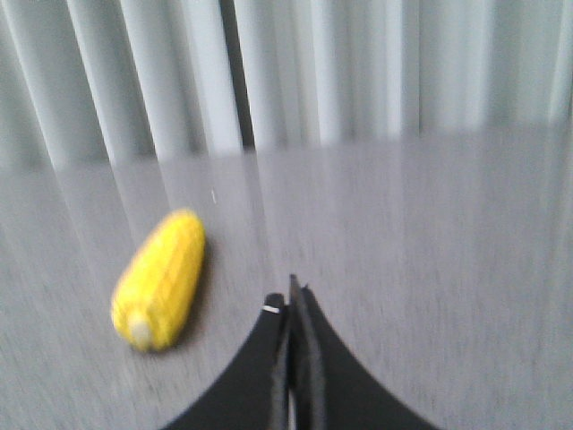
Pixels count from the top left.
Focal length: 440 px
Q: Figure out the distance from the fingertips to the corn near column 161, row 278. Report lengths in cm. Digits only.
A: 22.2
